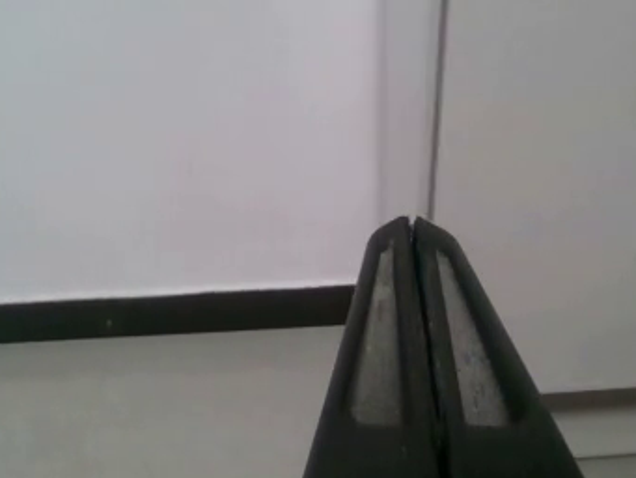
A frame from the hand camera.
camera to the surface at (301, 58) distance pls
I need it in mm.

Approximately 643 millimeters.

Between the surface at (118, 314) and the surface at (200, 114), how far is it, in mm?

Straight line: 299 millimeters.

What's the 3D distance the surface at (301, 58) to the surface at (519, 139), in mm?

295 millimeters or so.

Work out whether the surface at (519, 139) or the surface at (118, 314) is the more distant one.

The surface at (118, 314) is deeper.

The surface at (15, 366) is how far from the camera, in mm?

I'd estimate 797 millimeters.

Please tell me the depth of the surface at (200, 114) as seen from the camera. I need it in mm.

673 millimeters.

Of the surface at (422, 176) and the surface at (174, 137), which has the smaller depth?

Should be the surface at (422, 176).

